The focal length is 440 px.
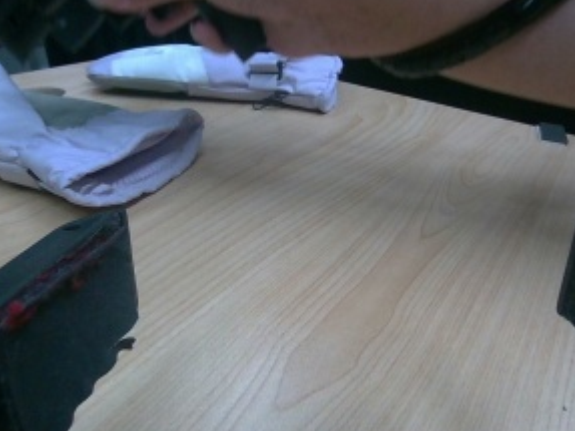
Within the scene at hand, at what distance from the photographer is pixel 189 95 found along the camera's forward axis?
1.387 feet

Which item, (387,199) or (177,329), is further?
(387,199)

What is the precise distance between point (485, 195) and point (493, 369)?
5.70 inches

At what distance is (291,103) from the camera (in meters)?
0.407

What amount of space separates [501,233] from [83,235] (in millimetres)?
225

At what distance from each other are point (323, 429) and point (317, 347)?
0.034m

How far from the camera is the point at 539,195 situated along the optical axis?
0.907 feet

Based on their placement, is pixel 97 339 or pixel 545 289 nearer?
pixel 97 339

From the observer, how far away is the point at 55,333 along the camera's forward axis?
0.214 feet

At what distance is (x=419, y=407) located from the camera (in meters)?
0.147

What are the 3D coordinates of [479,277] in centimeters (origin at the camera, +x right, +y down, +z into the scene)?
(9.3, 3.0, 20.6)

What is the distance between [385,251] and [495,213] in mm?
85

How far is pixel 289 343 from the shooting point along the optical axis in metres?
0.171

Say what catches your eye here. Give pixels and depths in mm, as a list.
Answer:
- gloves (53, 139): 269 mm

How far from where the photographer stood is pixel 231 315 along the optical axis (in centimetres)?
18.3

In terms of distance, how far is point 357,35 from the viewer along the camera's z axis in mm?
215

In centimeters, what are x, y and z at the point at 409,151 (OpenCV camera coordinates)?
(9.5, -5.0, 33.4)

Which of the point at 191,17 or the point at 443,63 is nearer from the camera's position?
the point at 443,63
